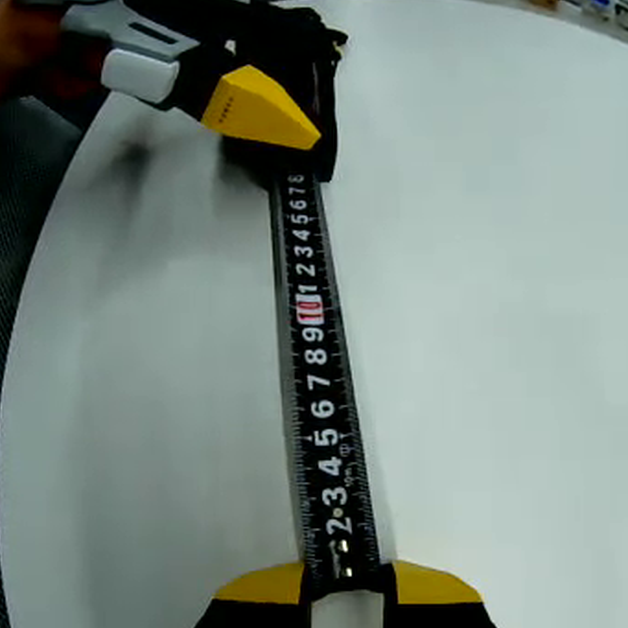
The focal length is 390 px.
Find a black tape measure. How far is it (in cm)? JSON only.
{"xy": [330, 481], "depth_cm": 11.3}
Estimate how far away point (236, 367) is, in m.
0.148
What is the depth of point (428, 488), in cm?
13.0
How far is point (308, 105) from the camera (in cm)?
15.5
